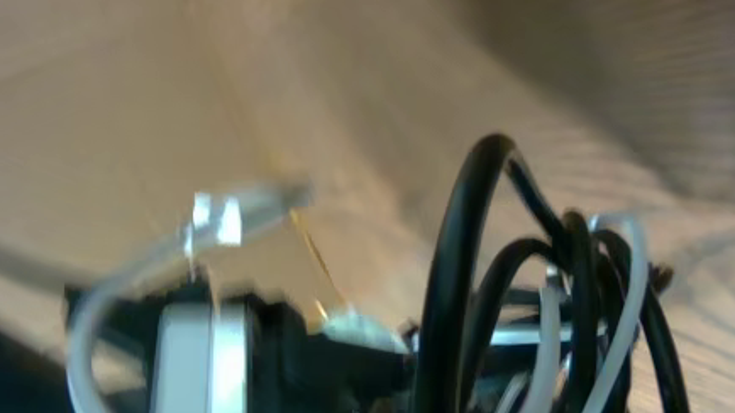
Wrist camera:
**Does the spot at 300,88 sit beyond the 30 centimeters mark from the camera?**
Yes.

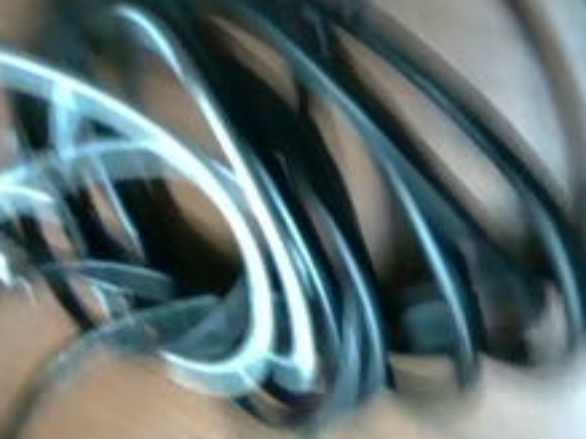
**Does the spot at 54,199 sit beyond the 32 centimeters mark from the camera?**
No.

